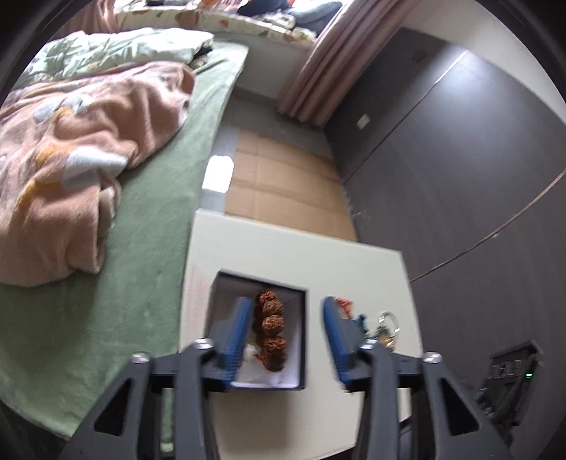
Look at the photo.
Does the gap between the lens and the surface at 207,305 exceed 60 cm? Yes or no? No
